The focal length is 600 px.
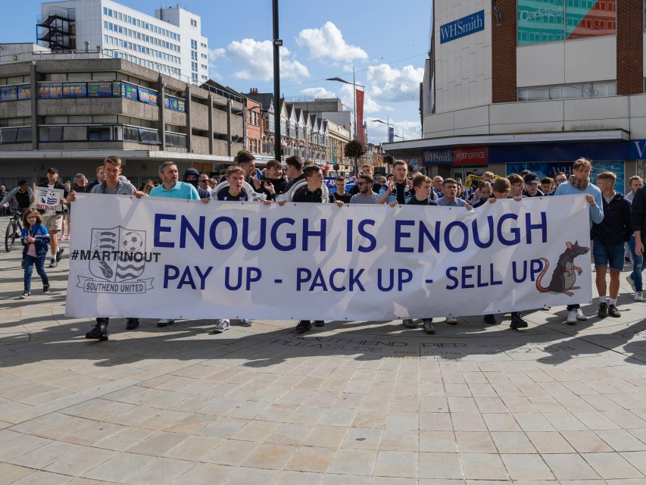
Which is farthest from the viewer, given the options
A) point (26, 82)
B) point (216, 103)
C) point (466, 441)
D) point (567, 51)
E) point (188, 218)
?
point (216, 103)

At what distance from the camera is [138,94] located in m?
48.3

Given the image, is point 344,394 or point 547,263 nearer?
point 344,394

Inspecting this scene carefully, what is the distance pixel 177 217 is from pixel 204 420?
315cm

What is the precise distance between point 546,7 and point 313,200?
75.9 ft

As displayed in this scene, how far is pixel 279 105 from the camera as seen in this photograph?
13.0 m

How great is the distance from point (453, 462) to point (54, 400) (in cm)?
314

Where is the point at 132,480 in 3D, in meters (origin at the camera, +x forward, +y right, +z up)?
(3.48, -1.09, -1.36)

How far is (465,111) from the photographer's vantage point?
28639mm

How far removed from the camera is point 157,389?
507 cm

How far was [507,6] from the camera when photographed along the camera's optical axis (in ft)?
87.0

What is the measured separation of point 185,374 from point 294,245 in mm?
2124

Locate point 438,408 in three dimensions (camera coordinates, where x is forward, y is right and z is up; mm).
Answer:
(4576, 874, -1256)

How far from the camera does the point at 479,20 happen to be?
2754 centimetres

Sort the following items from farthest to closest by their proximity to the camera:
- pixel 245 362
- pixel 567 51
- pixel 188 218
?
pixel 567 51
pixel 188 218
pixel 245 362

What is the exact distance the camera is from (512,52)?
26767 mm

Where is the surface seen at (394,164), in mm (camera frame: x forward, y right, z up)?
(8312, 991, 1079)

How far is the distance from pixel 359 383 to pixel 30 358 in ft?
10.8

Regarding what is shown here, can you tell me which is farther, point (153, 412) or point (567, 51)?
point (567, 51)

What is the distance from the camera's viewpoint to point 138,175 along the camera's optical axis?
1953 inches

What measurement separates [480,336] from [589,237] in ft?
6.65

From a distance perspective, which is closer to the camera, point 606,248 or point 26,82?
point 606,248

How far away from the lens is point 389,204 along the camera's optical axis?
7.14 metres
